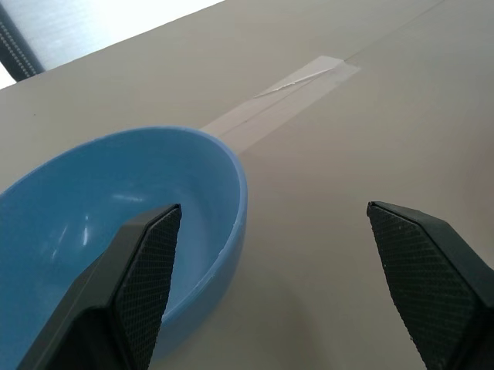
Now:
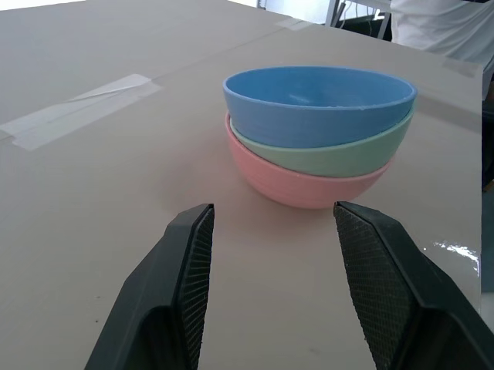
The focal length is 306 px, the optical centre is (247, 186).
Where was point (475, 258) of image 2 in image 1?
out of view
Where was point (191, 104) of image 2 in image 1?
[407, 84]
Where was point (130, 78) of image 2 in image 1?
[318, 62]
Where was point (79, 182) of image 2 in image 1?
[296, 192]
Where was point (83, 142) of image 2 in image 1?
[287, 141]
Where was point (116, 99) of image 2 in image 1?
[309, 88]
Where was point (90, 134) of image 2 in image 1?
[292, 132]
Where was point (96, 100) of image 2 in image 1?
[289, 92]
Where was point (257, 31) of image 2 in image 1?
out of view
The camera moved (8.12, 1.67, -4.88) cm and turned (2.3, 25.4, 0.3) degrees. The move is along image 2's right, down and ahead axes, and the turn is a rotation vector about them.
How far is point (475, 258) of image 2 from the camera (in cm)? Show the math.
In image 1: out of view, so can't triangulate
Estimated depth ≈ 22.5 cm
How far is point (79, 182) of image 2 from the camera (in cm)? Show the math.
In image 1: (296, 192)
Lens distortion: small
With the camera's turn undone = (296, 192) rotated by (-2.3, -25.4, -0.3) degrees = (158, 205)
Parallax in x = 158 - 79 = 79 px
Pixels from centre = 158 - 247 = -89 px
Depth = (focal length · move right - pixels from centre · move ahead) / parallax = (306 · 8.12 - (-89) · (-4.88)) / 79 = (2484.72 - 434.32) / 79 = 2050.4 / 79 = 26.0 cm
